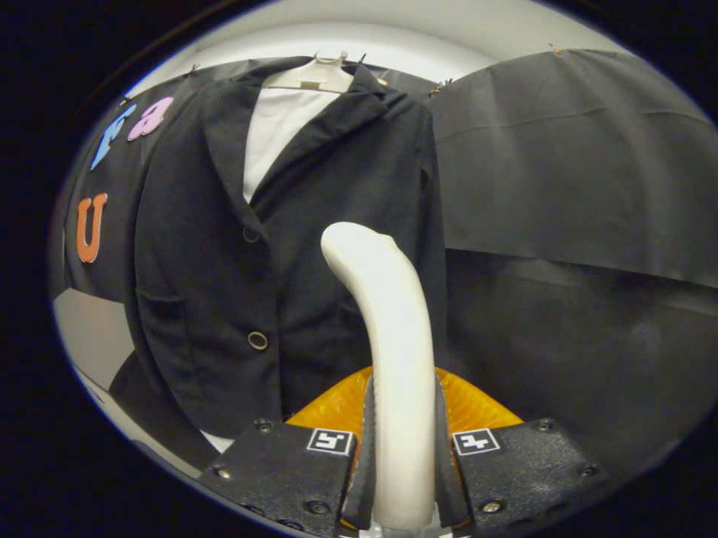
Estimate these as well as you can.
### Depth-wise, which is further back, pixel (572,264) or the black jacket located at (283,247)?
pixel (572,264)

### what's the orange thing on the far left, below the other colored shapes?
a letter U

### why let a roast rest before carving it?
Resting lets the juices redistribute so the meat stays moist.

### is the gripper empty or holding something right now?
It's holding a curved white handle-like object.

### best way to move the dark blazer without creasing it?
lift it by the hanger

### How far is the white shirt located at (275,130) from where the picture was taken? Report lengths in m. A rough figure will do.
0.23

